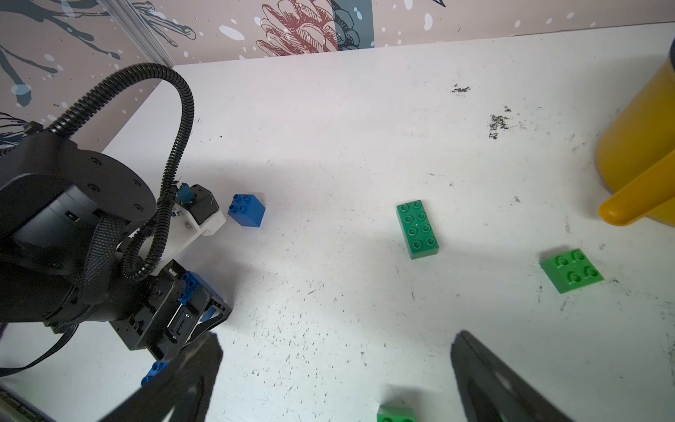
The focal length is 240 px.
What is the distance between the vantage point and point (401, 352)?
0.248 m

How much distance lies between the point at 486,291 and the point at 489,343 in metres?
0.048

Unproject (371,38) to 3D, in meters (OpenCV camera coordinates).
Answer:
(0.082, -0.360, 0.540)

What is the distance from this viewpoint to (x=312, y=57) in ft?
1.836

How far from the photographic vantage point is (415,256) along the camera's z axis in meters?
0.283

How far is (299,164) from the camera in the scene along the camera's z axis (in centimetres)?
40.6

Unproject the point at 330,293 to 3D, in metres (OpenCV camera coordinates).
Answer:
(-0.006, 0.097, 0.292)

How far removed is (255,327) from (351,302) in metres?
0.123

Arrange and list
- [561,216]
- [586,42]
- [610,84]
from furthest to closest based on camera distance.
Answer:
1. [586,42]
2. [610,84]
3. [561,216]

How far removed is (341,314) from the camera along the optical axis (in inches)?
10.97

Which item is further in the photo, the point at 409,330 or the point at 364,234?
the point at 364,234

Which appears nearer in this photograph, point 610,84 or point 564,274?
point 564,274

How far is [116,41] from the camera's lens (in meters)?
0.621

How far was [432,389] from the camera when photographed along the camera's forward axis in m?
0.229

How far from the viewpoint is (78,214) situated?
0.473ft

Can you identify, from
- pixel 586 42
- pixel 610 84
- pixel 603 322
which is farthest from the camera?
pixel 586 42

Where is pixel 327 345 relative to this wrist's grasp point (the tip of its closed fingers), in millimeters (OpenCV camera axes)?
(-10, 93, 171)

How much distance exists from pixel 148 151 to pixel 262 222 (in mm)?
365

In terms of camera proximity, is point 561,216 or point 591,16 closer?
point 561,216

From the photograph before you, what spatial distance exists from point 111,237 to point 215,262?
19.9cm

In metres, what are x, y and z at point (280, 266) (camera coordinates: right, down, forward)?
(-0.075, 0.074, 0.324)

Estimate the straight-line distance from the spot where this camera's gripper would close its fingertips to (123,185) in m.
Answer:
0.188

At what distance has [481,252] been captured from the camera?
27.7cm

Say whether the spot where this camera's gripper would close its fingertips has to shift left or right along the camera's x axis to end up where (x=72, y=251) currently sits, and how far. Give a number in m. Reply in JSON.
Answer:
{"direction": "left", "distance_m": 0.170}

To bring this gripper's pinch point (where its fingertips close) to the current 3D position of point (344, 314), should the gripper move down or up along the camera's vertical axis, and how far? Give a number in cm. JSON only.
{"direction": "down", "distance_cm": 6.5}

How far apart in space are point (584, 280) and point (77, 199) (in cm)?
40.9

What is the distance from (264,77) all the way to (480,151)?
487mm
